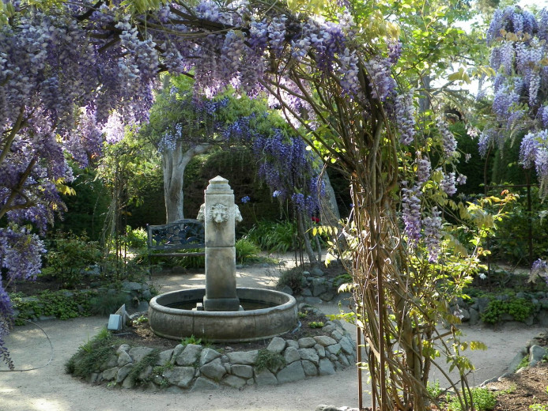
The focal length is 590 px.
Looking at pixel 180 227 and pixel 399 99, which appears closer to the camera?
pixel 399 99

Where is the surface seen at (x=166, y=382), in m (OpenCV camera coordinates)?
(-0.88, 1.45, 4.77)

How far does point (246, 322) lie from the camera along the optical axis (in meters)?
5.34

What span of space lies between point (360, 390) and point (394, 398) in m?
0.20

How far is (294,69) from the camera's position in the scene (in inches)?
111

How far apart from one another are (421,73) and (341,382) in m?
2.90

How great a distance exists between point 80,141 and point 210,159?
1122 cm

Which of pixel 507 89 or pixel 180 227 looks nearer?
pixel 507 89

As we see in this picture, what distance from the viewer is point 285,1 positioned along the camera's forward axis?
269 cm

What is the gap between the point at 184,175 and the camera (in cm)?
1503

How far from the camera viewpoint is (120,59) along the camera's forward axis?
8.44ft

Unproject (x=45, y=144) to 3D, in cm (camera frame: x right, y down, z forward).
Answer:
(-128, -34, 325)

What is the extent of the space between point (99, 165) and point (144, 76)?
746cm

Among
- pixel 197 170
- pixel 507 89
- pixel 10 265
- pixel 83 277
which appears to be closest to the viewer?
pixel 10 265

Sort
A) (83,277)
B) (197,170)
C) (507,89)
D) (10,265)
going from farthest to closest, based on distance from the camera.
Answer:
1. (197,170)
2. (83,277)
3. (507,89)
4. (10,265)

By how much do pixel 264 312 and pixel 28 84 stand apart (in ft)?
11.7

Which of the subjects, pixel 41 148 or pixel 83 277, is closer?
pixel 41 148

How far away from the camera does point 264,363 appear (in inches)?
195

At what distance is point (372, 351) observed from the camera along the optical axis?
117 inches

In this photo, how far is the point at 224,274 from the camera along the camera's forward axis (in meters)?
6.04

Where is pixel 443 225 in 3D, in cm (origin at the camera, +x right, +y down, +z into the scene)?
(85, 10, 298)

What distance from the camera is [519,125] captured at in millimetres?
6902

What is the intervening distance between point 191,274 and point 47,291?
3224 mm
